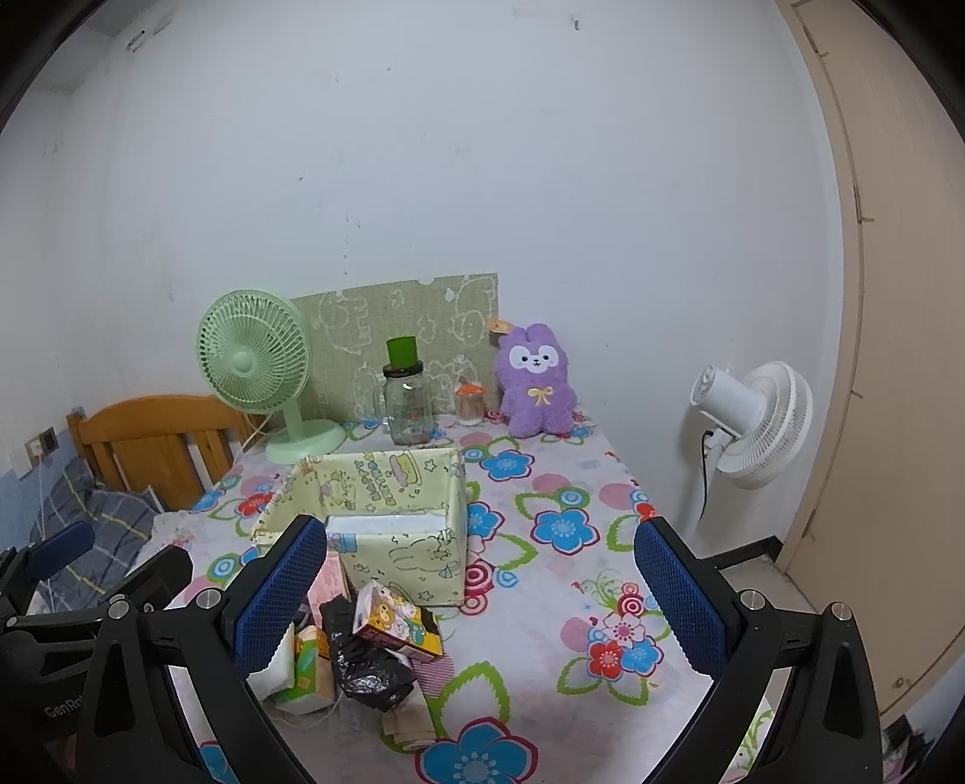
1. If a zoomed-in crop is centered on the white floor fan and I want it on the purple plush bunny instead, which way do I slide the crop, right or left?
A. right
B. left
B
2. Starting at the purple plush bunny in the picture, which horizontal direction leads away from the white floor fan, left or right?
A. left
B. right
A
